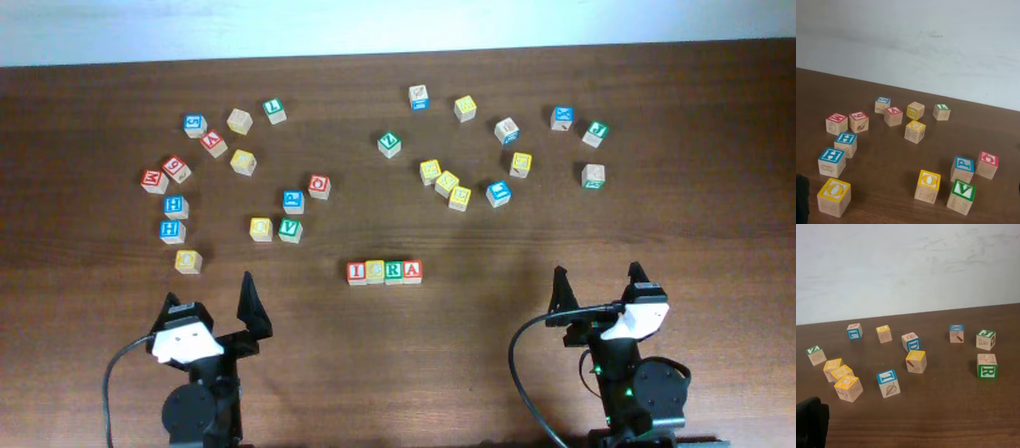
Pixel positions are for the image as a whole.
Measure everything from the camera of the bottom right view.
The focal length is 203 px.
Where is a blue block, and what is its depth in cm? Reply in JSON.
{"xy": [886, 379], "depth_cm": 32.8}
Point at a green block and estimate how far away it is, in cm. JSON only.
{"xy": [987, 371], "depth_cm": 33.6}
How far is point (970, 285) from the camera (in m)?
0.588
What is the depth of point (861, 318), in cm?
65.0
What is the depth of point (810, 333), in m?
0.602
